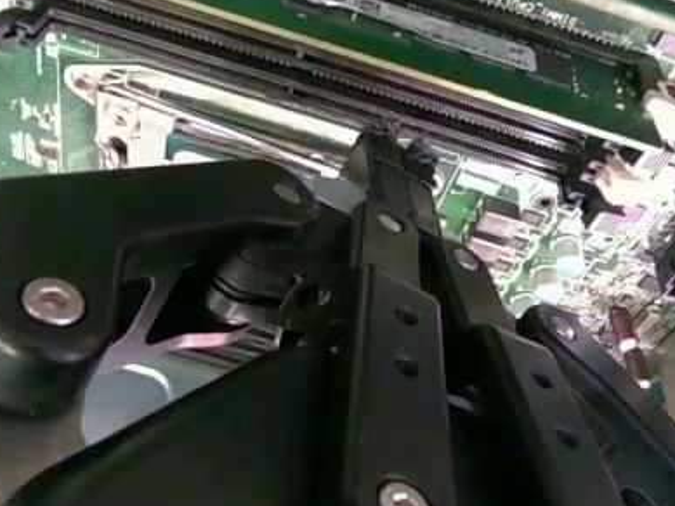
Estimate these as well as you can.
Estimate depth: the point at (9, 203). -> 8.0cm.
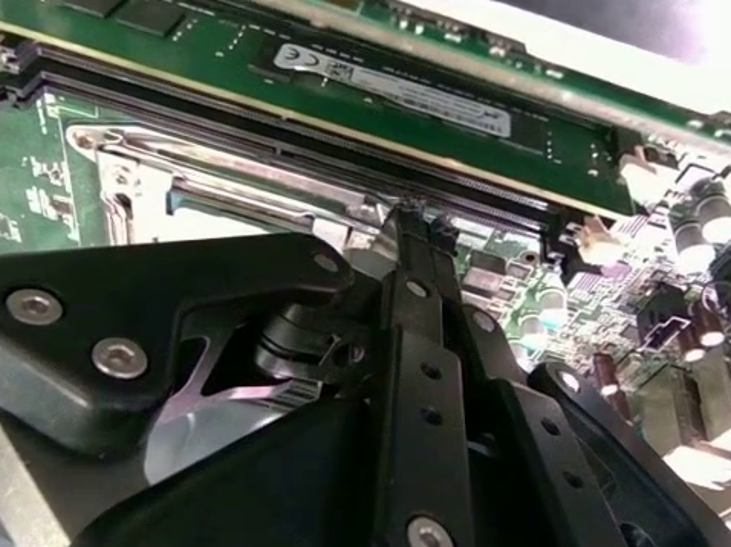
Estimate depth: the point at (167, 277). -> 8.8cm.
